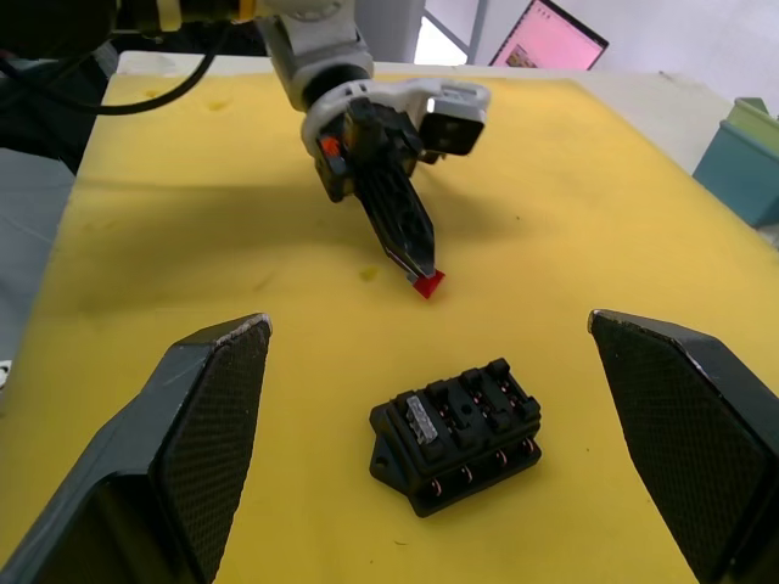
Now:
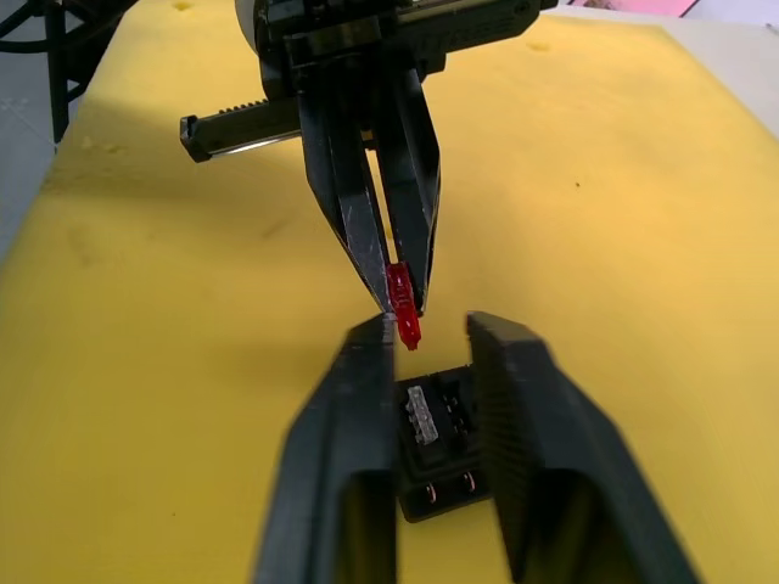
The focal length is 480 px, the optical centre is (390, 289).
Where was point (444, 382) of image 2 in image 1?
[435, 391]
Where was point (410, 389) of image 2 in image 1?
[409, 400]
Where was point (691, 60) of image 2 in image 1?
[601, 105]
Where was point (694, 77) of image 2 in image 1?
[605, 119]
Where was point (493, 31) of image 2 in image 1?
moved
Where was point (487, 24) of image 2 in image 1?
moved
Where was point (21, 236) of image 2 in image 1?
[35, 311]
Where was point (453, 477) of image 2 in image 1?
[452, 472]
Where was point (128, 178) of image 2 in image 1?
[126, 250]
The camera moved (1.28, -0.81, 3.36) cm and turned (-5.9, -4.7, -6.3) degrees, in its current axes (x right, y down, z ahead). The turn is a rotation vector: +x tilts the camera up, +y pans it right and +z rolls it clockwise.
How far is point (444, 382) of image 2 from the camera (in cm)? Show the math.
In image 1: (435, 391)
Lens distortion: small
With the camera's turn undone = (435, 391) rotated by (5.9, 4.7, 6.3) degrees = (465, 348)
Shift in y = 348 - 382 = -34 px
Pixels from centre = 348 - 289 = 59 px
Depth = (focal length · move down - pixels from centre · move ahead) / shift = (480 · (-0.81) - 59 · 3.36) / (-34) = (-388.8 - 198.24) / (-34) = -587.04 / (-34) = 17.3 cm
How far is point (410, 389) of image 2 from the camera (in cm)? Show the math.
In image 1: (409, 400)
Lens distortion: small
With the camera's turn undone = (409, 400) rotated by (5.9, 4.7, 6.3) degrees = (438, 353)
Shift in y = 353 - 389 = -36 px
Pixels from centre = 353 - 289 = 64 px
Depth = (focal length · move down - pixels from centre · move ahead) / shift = (480 · (-0.81) - 64 · 3.36) / (-36) = (-388.8 - 215.04) / (-36) = -603.84 / (-36) = 16.8 cm
